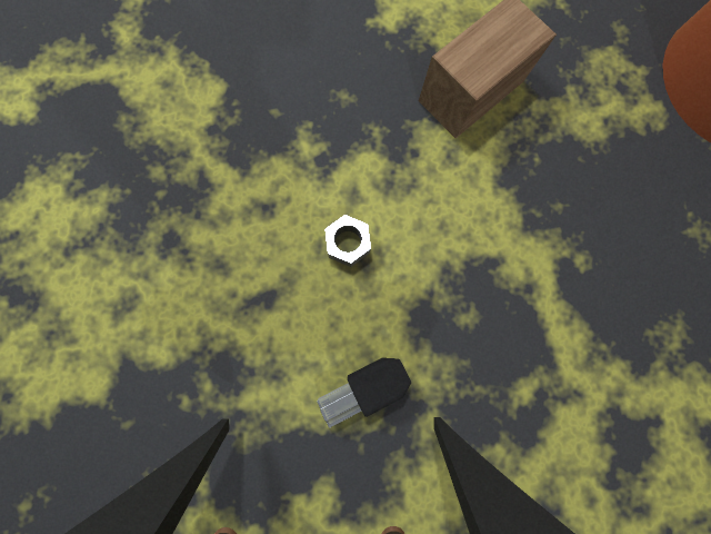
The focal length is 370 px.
lens-to-block at pixel x=483, y=65 distance (cm) = 15.8
sensor-to-pixel x=333, y=187 distance (cm) = 18.0
the plug at pixel x=366, y=391 distance from viewpoint (cm) = 15.1
depth reading for the nut at pixel x=354, y=228 (cm) = 16.9
